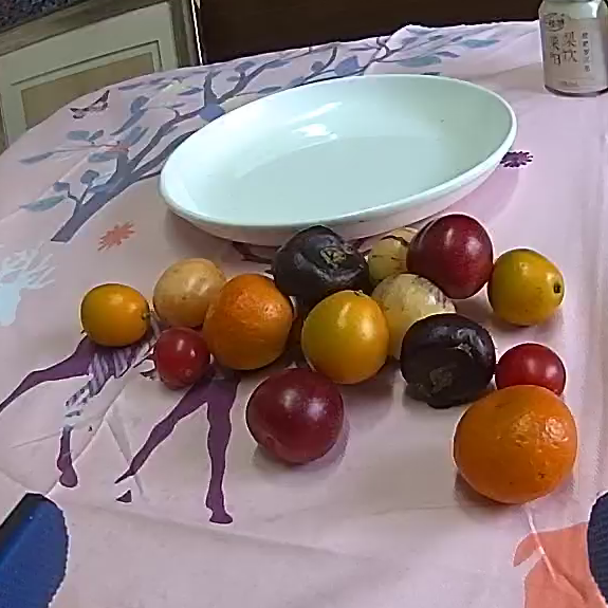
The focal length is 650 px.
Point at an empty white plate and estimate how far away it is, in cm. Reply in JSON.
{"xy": [337, 155], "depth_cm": 49.1}
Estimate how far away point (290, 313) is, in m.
0.311
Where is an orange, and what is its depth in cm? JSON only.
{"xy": [514, 443], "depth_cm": 21.9}
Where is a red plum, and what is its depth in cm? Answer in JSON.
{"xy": [295, 415], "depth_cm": 25.6}
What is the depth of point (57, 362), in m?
0.364
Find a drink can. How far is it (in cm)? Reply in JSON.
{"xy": [575, 39], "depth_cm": 49.3}
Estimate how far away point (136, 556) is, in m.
0.244
